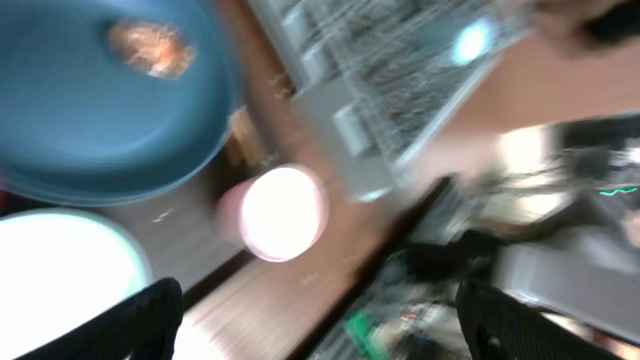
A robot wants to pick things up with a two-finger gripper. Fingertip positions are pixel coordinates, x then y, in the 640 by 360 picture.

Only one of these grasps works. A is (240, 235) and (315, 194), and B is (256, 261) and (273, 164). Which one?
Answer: B

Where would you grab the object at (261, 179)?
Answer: [[264, 261], [270, 164]]

